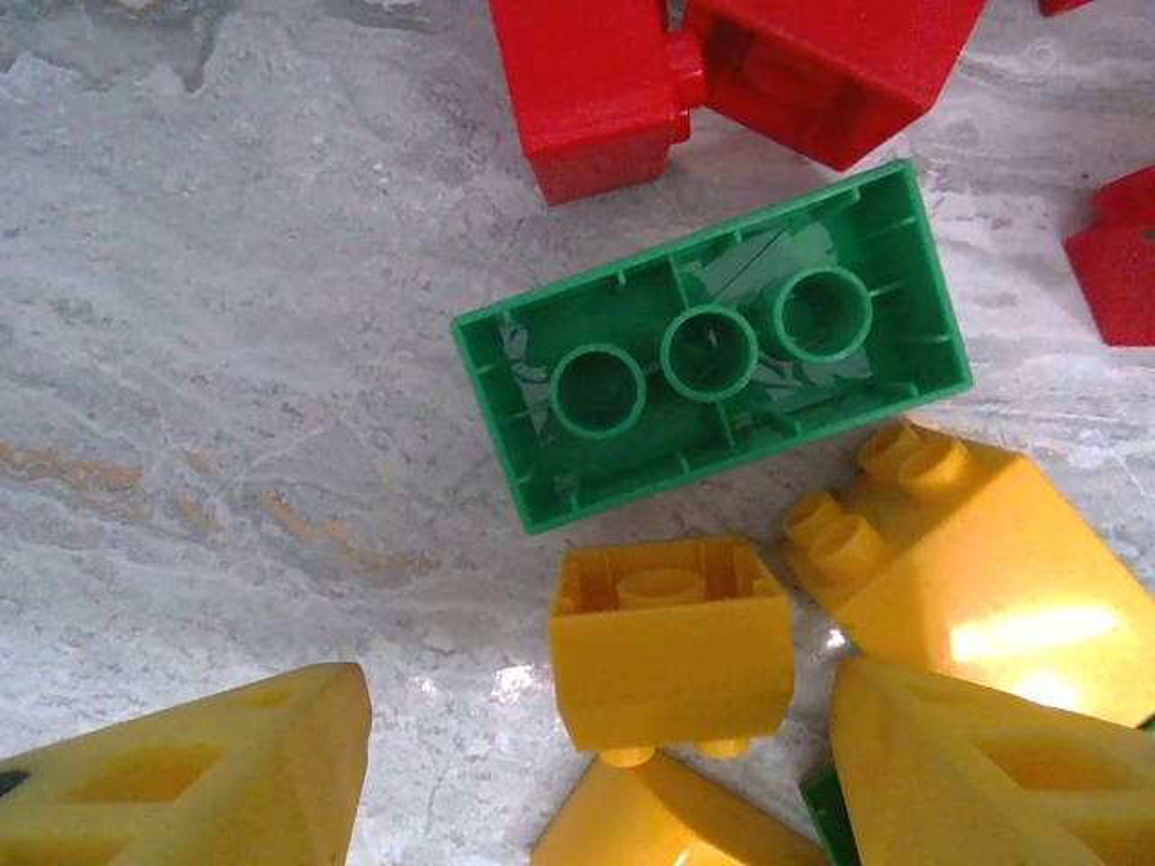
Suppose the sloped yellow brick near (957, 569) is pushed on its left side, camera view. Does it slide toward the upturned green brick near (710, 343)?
no

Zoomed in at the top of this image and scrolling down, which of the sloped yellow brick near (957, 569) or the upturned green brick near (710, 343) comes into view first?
the upturned green brick

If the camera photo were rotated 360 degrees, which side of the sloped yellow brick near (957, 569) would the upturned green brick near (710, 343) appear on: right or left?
left

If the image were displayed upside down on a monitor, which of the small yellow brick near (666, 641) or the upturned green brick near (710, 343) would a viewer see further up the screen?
the small yellow brick

